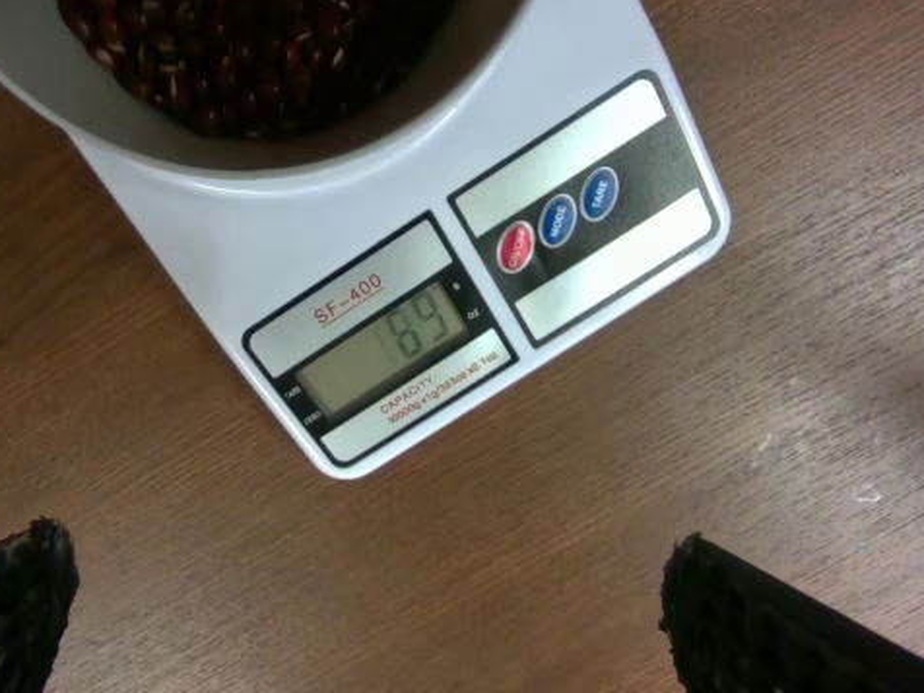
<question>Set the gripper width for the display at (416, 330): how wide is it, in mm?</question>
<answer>19 millimeters</answer>
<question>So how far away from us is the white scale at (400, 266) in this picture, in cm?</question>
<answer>18.8 centimeters</answer>
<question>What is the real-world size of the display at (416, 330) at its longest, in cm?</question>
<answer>5.2 centimeters</answer>
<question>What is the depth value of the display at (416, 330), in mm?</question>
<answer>194 millimeters</answer>
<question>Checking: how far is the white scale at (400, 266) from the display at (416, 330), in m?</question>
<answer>0.021 meters</answer>
